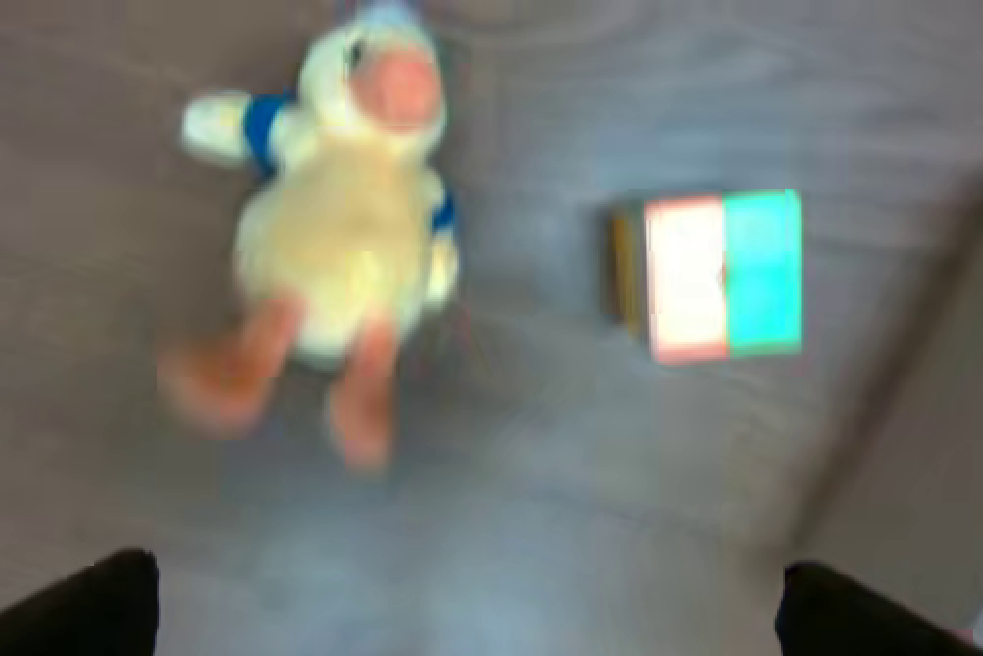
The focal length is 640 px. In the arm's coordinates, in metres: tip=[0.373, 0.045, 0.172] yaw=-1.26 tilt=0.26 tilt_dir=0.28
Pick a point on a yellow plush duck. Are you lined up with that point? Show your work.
Yellow plush duck: pixel (342, 224)
Spot straight below the gripper: (466, 350)
Gap right in the image ≈ -0.040 m
Gap up in the image ≈ 0.052 m
Image right, in the arm's axes = (cos(yaw), sin(yaw)) = (cos(-1.26), sin(-1.26)) = (0.306, -0.952)
Image up, in the arm's axes = (-sin(yaw), cos(yaw)) = (0.952, 0.306)
Move = gap right × image right + gap up × image up = -0.040 × (0.306, -0.952) + 0.052 × (0.952, 0.306) = (0.037, 0.054) m
Goal = tip + move = (0.373, 0.045) + (0.037, 0.054) = (0.410, 0.099) m
Distance to move = √(0.037² + 0.054²) = 0.065 m
Lined up (within 0.02 m)? 0.065 ≥ 0.02, so no
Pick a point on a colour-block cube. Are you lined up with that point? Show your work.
Colour-block cube: pixel (721, 275)
Spot straight below the gripper: (466, 350)
Gap right in the image ≈ 0.085 m
Gap up in the image ≈ 0.037 m
Image right, in the arm's axes = (cos(yaw), sin(yaw)) = (cos(-1.26), sin(-1.26)) = (0.306, -0.952)
Image up, in the arm's axes = (-sin(yaw), cos(yaw)) = (0.952, 0.306)
Move = gap right × image right + gap up × image up = 0.085 × (0.306, -0.952) + 0.037 × (0.952, 0.306) = (0.061, -0.070) m
Goal = tip + move = (0.373, 0.045) + (0.061, -0.070) = (0.434, -0.025) m
Distance to move = √(0.061² + (-0.070)²) = 0.093 m
Lined up (within 0.02 m)? 0.093 ≥ 0.02, so no
